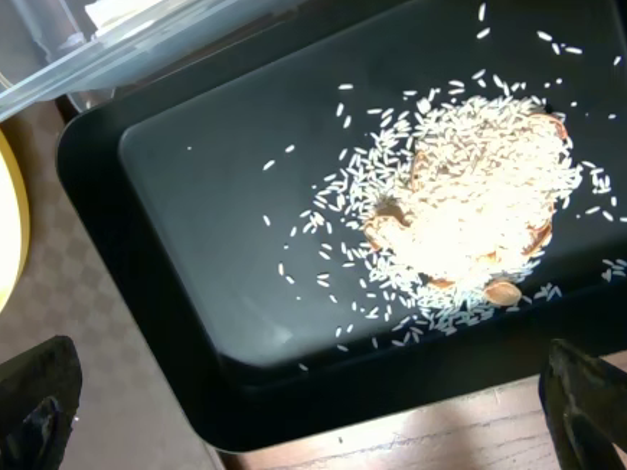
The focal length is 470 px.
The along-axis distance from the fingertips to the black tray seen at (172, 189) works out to 16.1 cm.
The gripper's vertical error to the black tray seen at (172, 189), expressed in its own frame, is 2.4 cm down.
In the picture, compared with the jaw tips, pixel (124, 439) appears lower.
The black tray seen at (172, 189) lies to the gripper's left.
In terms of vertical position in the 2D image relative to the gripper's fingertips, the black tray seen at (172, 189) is further up.
